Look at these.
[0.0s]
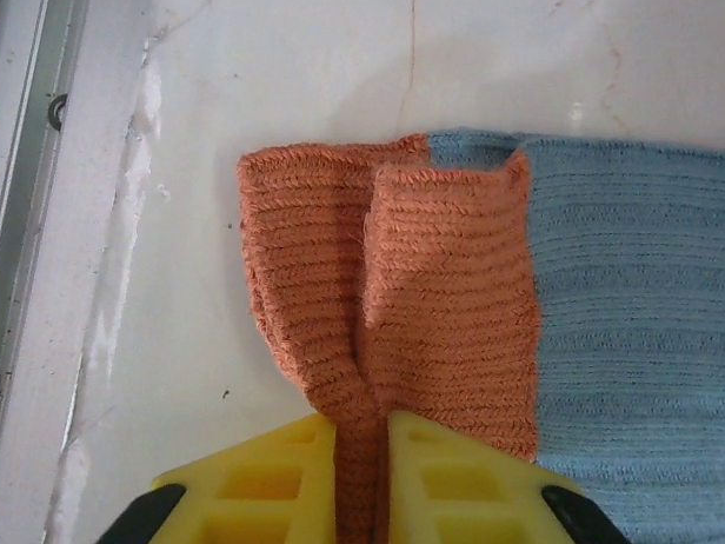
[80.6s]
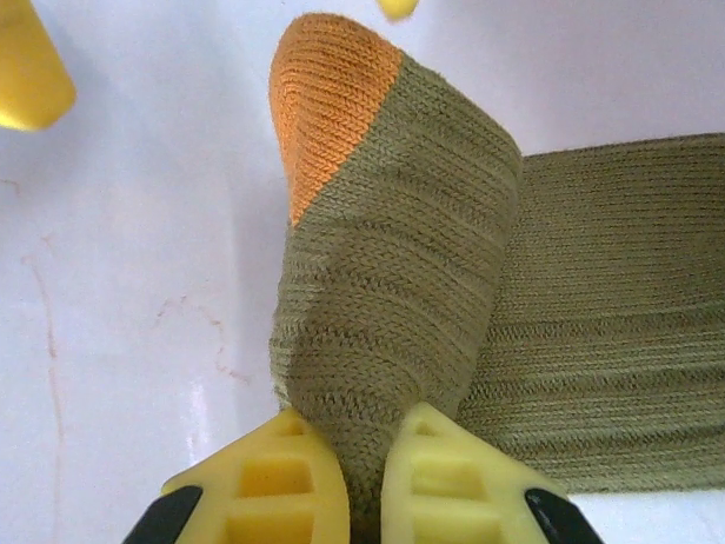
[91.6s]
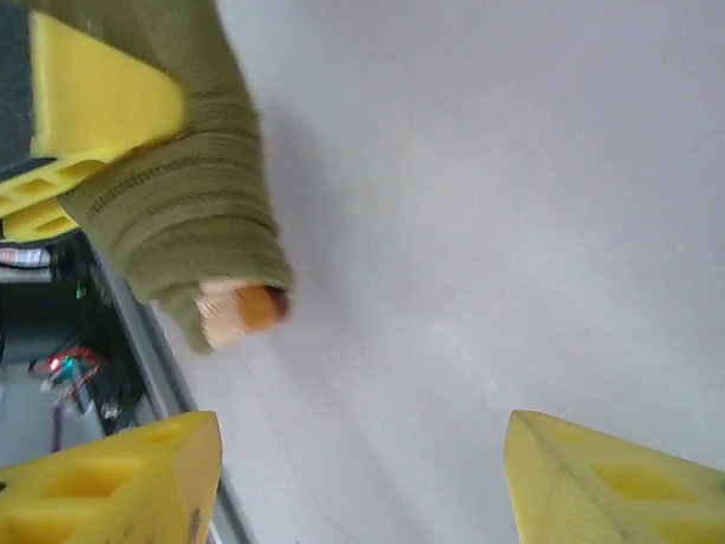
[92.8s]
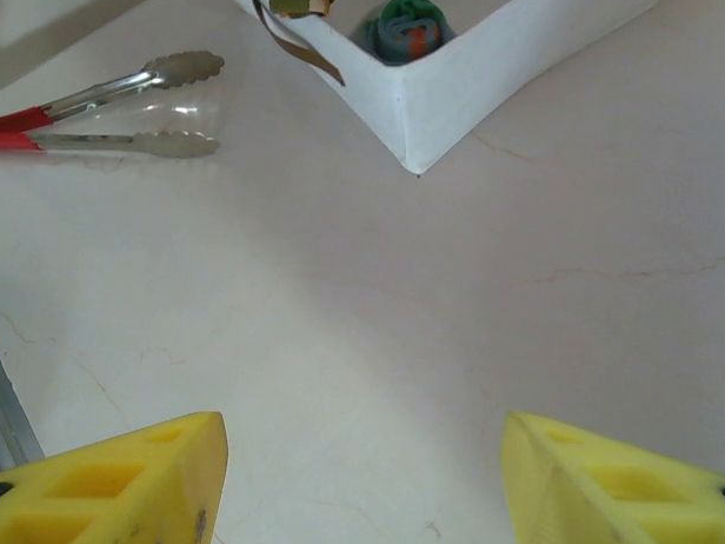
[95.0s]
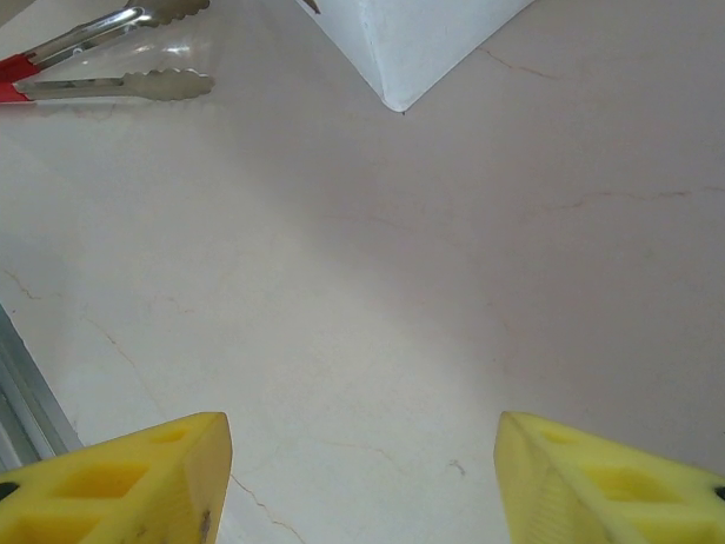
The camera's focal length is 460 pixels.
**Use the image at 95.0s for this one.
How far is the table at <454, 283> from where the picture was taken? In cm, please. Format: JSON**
{"value_cm": 30.3}

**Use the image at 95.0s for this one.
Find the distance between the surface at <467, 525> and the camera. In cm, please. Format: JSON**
{"value_cm": 25.3}

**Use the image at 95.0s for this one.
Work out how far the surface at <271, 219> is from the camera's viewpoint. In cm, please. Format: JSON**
{"value_cm": 34.1}

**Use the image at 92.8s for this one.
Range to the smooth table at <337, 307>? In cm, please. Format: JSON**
{"value_cm": 34.1}

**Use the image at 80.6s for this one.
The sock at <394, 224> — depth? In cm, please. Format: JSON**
{"value_cm": 8.6}

